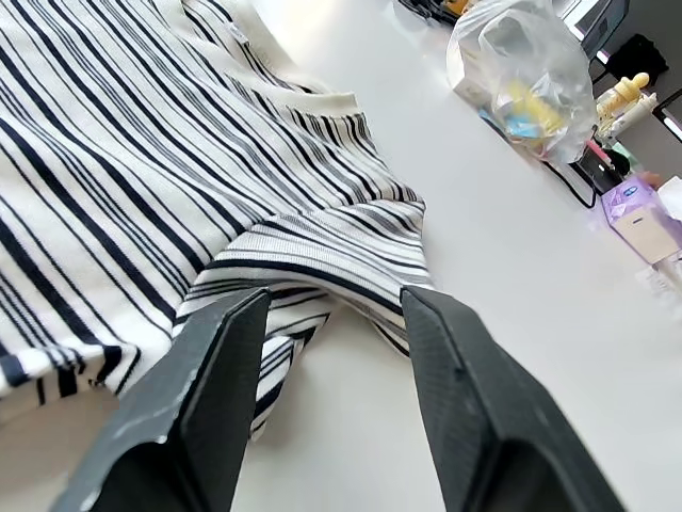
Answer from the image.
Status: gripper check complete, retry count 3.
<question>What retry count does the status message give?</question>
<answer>The retry count is 3.</answer>
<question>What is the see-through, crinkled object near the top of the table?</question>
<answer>It is a clear plastic bag with some things inside.</answer>
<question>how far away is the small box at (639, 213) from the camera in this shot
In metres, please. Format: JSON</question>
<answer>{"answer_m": 0.495}</answer>
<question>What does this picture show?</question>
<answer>A black two-fingered gripper is reaching toward a striped knit garment on a white table, with a plastic bag, a tissue box and other clutter in the background.</answer>
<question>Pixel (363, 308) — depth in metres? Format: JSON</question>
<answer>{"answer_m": 0.149}</answer>
